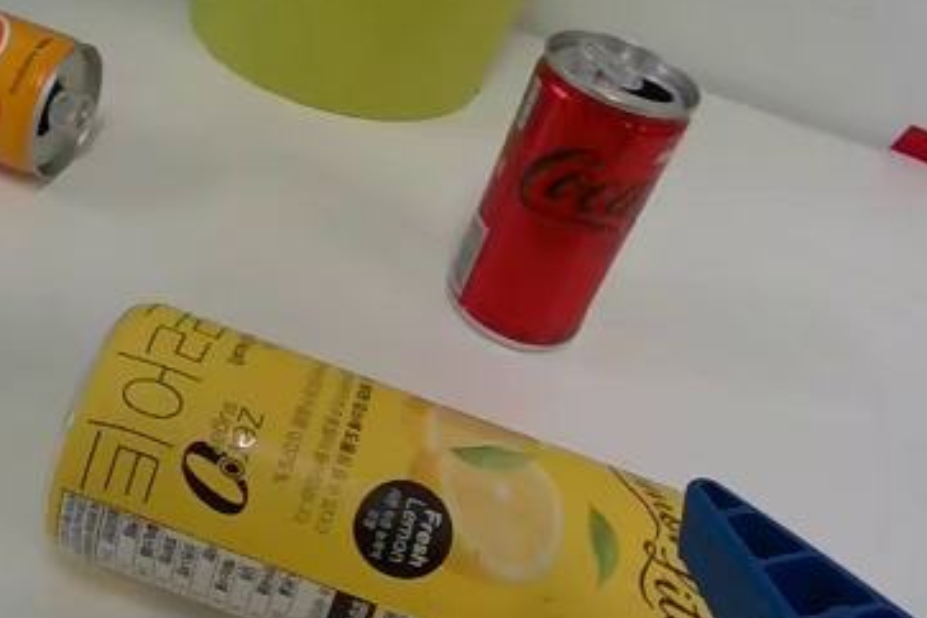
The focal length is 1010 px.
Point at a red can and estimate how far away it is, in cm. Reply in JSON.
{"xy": [588, 139], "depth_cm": 30.8}
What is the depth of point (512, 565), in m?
0.21
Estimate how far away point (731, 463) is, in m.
0.34
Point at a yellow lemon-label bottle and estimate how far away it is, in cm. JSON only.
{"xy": [560, 593], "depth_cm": 21.3}
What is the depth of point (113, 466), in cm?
21.8
